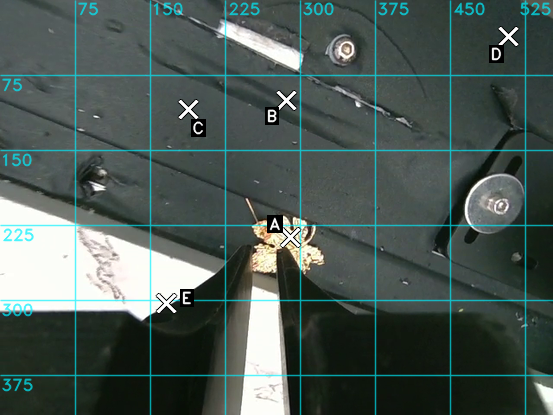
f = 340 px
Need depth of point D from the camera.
Roughly 5.7 inches.

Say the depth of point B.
I'd estimate 5.7 inches.

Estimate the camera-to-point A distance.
The depth is 6.7 inches.

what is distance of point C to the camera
The depth is 5.6 inches.

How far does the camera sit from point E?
I'd estimate 6.6 inches.

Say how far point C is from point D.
Approximately 5.5 inches.

